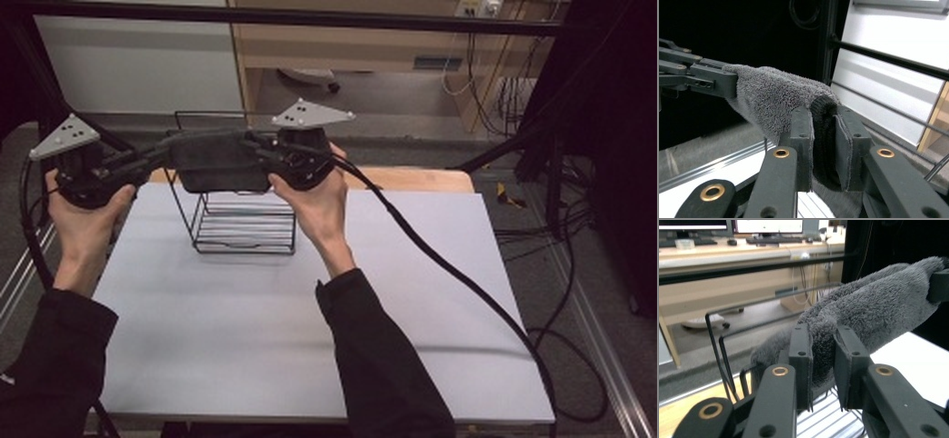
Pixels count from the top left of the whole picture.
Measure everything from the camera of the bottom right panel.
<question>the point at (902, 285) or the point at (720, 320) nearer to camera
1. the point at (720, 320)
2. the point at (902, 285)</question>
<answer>2</answer>
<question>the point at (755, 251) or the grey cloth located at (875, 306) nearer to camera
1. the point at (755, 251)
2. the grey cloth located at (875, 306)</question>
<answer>2</answer>
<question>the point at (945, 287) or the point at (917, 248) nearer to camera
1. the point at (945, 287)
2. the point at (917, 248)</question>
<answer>1</answer>
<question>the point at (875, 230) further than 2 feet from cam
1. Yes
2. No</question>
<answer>1</answer>
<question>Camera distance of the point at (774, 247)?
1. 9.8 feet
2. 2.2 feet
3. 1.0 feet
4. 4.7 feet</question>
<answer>4</answer>
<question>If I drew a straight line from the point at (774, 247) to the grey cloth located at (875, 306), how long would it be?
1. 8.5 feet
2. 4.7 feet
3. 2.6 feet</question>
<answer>2</answer>
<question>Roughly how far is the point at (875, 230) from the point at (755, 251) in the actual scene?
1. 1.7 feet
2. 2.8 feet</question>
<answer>2</answer>
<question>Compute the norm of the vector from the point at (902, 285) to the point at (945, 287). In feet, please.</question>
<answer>0.1 feet</answer>
